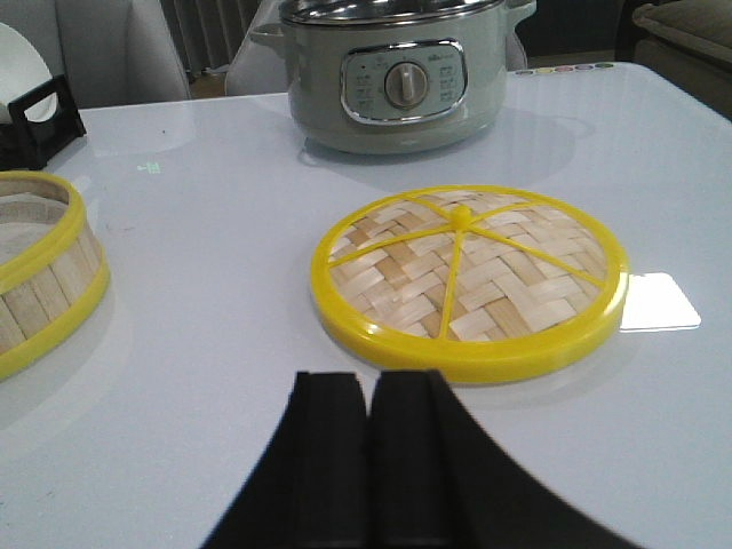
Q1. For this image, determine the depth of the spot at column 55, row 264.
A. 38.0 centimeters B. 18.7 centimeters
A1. A. 38.0 centimeters

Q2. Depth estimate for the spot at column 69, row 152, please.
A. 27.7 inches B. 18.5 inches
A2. A. 27.7 inches

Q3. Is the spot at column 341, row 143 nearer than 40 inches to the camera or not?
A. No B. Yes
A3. B. Yes

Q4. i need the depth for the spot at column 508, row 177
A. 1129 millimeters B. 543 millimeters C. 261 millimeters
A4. B. 543 millimeters

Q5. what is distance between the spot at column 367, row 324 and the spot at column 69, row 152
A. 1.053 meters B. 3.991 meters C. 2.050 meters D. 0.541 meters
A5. D. 0.541 meters

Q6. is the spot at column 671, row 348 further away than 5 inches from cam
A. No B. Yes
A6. B. Yes

